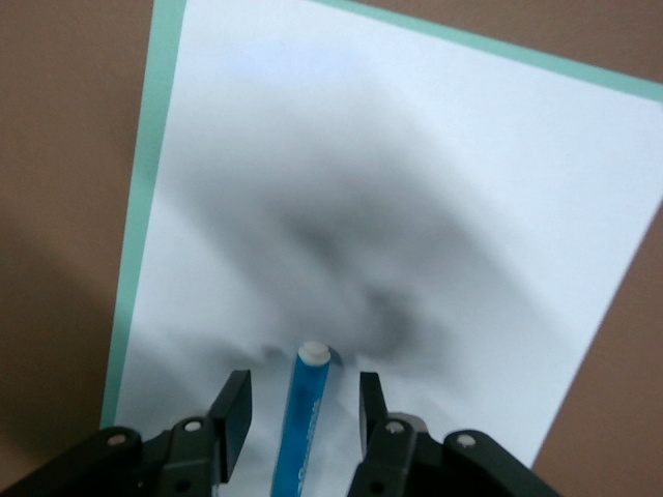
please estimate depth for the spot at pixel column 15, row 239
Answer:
Around 19.4 centimeters.
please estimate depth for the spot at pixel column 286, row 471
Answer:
Around 19.5 centimeters.
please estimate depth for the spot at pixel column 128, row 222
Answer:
Around 18.7 centimeters.
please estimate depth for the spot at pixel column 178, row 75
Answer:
Around 17.0 centimeters.
